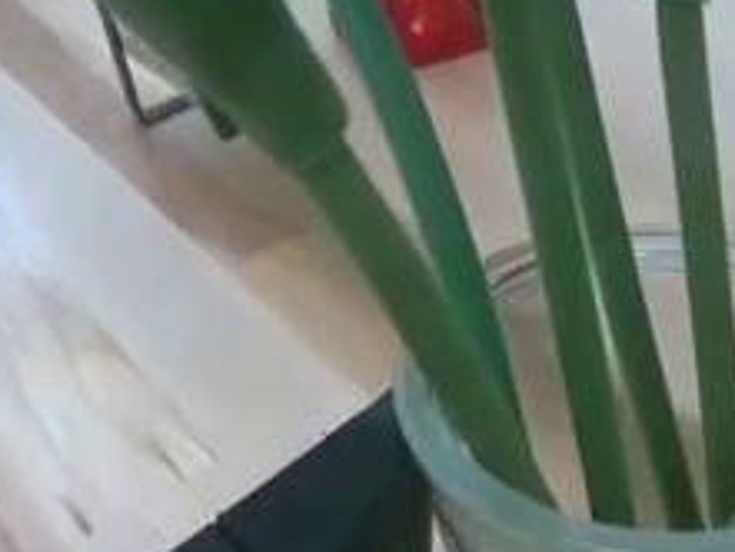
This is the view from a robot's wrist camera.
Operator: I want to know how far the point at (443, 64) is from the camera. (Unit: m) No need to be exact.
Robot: around 0.38 metres
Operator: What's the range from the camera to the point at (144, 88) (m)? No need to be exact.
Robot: around 0.50 metres
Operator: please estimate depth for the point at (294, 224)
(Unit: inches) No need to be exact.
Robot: around 16 inches
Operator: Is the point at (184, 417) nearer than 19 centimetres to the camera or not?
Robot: no
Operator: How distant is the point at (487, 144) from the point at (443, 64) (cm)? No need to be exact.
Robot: around 6 centimetres
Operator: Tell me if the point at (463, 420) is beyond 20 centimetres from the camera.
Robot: no
